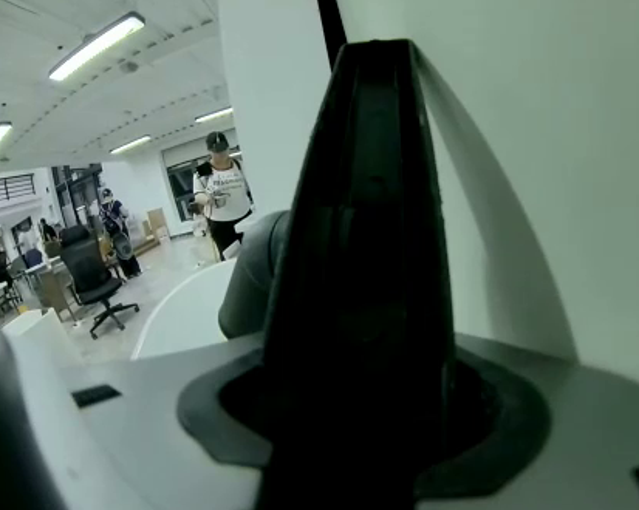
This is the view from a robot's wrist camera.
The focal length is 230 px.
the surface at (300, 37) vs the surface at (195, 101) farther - The surface at (195, 101).
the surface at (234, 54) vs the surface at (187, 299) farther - The surface at (187, 299).
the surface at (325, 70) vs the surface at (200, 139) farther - The surface at (200, 139).
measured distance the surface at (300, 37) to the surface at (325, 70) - 8.7 centimeters.
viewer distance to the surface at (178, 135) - 507.9 centimeters.
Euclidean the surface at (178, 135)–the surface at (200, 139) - 65.9 centimeters.
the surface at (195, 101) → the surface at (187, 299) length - 437.7 centimeters.
